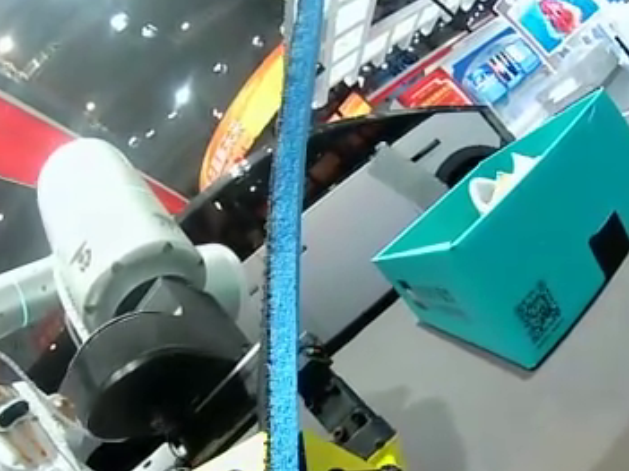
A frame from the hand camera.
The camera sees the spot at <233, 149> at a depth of 611 cm.
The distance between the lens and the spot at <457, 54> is 623 cm.
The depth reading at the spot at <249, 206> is 271 cm.
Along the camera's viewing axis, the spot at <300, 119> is 9 cm out.
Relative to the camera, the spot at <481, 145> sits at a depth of 268 cm.
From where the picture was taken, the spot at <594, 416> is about 18 cm away.
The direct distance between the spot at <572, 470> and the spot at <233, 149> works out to 633 cm.
